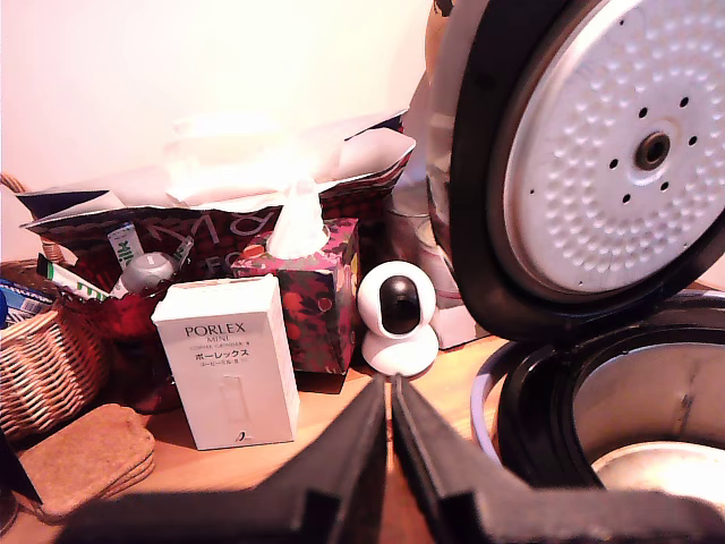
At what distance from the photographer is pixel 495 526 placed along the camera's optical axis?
52 mm

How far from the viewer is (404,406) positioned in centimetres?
11.1

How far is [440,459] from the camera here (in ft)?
0.287

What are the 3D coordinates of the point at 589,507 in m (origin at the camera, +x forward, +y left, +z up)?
(0.055, -0.024, -0.025)

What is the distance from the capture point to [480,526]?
0.174ft

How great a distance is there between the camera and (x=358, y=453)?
3.56 inches

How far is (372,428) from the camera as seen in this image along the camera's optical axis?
101 mm

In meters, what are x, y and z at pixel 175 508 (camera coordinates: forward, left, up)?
(0.056, 0.021, -0.026)

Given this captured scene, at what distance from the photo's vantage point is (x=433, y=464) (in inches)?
3.39

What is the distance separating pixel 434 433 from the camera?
97mm

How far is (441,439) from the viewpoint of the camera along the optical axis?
0.095 meters
